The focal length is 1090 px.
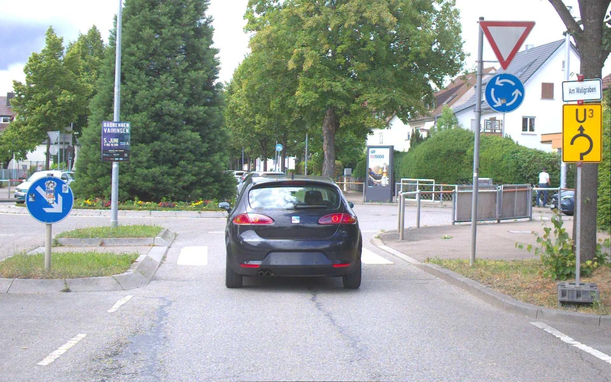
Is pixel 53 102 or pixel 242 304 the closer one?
pixel 242 304

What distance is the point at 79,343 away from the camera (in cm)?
948

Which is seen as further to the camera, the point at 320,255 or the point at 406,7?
the point at 406,7

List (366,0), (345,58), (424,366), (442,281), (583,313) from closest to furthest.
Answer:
(424,366) → (583,313) → (442,281) → (366,0) → (345,58)

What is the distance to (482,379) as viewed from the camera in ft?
26.4

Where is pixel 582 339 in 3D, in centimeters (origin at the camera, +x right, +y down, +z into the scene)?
(255, 139, 998)

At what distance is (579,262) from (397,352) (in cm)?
509

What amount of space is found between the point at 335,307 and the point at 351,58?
45444mm

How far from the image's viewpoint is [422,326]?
1075 centimetres

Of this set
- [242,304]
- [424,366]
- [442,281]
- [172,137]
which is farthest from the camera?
[172,137]

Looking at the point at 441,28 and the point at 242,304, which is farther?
the point at 441,28

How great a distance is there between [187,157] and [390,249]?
17.4m

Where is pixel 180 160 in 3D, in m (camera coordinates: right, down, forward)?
(-4.15, -0.88, 36.85)

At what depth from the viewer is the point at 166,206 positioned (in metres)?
34.2

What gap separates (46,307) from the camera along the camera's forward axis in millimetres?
11692

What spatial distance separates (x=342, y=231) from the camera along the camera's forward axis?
13013 millimetres

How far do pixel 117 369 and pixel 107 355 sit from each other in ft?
2.45

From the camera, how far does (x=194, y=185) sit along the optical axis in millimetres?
37629

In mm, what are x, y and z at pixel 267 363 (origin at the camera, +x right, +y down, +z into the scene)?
(-287, 1389, 8650)

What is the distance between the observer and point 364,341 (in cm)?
977

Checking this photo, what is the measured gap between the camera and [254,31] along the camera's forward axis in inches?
2348

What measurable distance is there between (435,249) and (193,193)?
17873mm

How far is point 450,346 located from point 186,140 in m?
27.7
